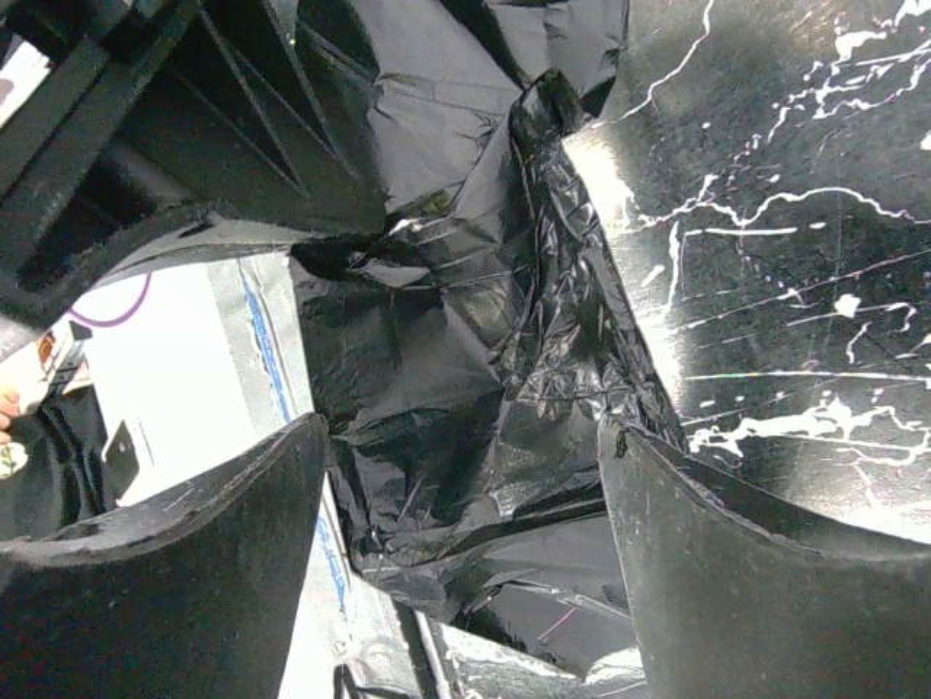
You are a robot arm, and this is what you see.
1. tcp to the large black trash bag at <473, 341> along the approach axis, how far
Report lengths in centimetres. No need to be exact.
4
